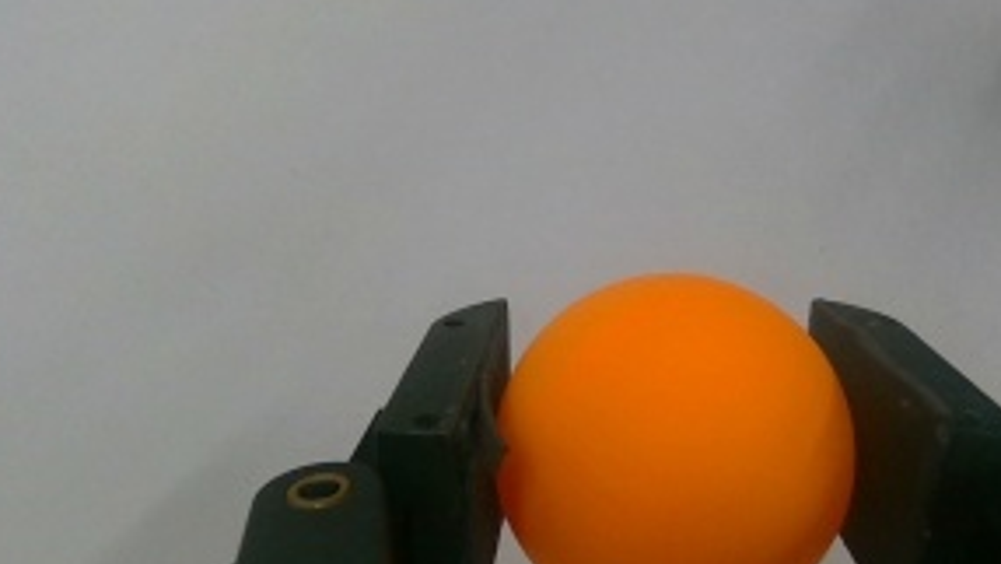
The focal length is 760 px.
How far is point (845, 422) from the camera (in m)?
0.088
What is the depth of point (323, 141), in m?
0.198
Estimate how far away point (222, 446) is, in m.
0.154
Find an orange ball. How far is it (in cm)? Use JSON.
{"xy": [677, 474], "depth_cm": 7.8}
